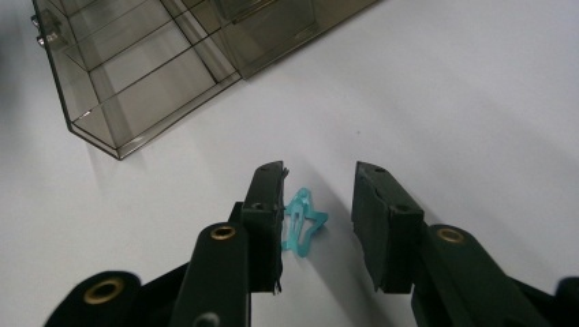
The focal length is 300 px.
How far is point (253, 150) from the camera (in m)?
0.140
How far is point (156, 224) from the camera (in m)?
0.133
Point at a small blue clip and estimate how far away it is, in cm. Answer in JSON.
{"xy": [301, 211], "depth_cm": 12.0}
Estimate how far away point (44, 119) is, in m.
0.180
